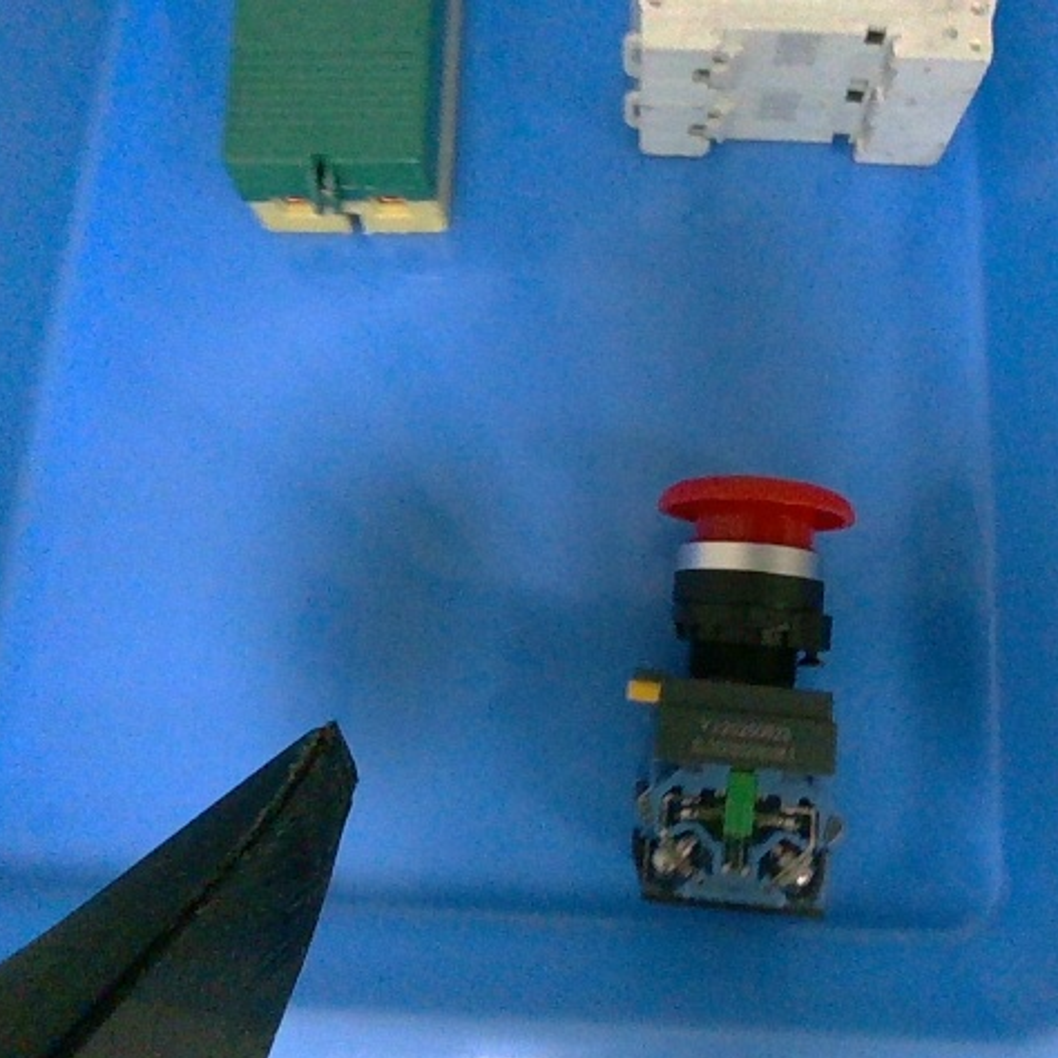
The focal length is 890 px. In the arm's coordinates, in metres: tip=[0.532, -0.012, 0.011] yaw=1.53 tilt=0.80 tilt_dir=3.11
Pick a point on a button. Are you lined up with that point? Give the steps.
Button: at (742, 672)
Going straight down, the gripper lands at: (663, 757)
Gap right in the picture ~ 0.013 m
Gap up in the picture ~ 0.016 m
Picture right, in the arm's axes = (cos(yaw), sin(yaw)) = (cos(1.53), sin(1.53)) = (0.041, 0.999)
Picture up, in the arm's axes = (-sin(yaw), cos(yaw)) = (-0.999, 0.041)
Move = gap right * picture right + gap up * picture up = 0.013 * (0.041, 0.999) + 0.016 * (-0.999, 0.041) = (-0.015, 0.014) m
Target = tip + move = (0.532, -0.012) + (-0.015, 0.014) = (0.517, 0.002) m
Distance to move = sqrt((-0.015)**2 + 0.014**2) = 0.021 m
Lined up (within 0.02 m)? 0.021 >= 0.02, so no
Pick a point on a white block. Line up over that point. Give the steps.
White block: at (806, 81)
Going straight down, the gripper lands at: (663, 757)
Gap right in the picture ~ 0.030 m
Gap up in the picture ~ 0.145 m
Picture right, in the arm's axes = (cos(yaw), sin(yaw)) = (cos(1.53), sin(1.53)) = (0.041, 0.999)
Picture up, in the arm's axes = (-sin(yaw), cos(yaw)) = (-0.999, 0.041)
Move = gap right * picture right + gap up * picture up = 0.030 * (0.041, 0.999) + 0.145 * (-0.999, 0.041) = (-0.144, 0.036) m
Target = tip + move = (0.532, -0.012) + (-0.144, 0.036) = (0.388, 0.024) m
Distance to move = sqrt((-0.144)**2 + 0.036**2) = 0.148 m
Lined up before the move (within 0.02 m)? 0.148 >= 0.02, so no
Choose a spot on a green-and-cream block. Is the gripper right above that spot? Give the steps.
Green-and-cream block: at (340, 112)
Going straight down, the gripper lands at: (663, 757)
Gap right in the picture ~ -0.069 m
Gap up in the picture ~ 0.129 m
Picture right, in the arm's axes = (cos(yaw), sin(yaw)) = (cos(1.53), sin(1.53)) = (0.041, 0.999)
Picture up, in the arm's axes = (-sin(yaw), cos(yaw)) = (-0.999, 0.041)
Move = gap right * picture right + gap up * picture up = -0.069 * (0.041, 0.999) + 0.129 * (-0.999, 0.041) = (-0.132, -0.064) m
Target = tip + move = (0.532, -0.012) + (-0.132, -0.064) = (0.400, -0.076) m
Distance to move = sqrt((-0.132)**2 + (-0.064)**2) = 0.147 m
Lined up (within 0.02 m)? 0.147 >= 0.02, so no
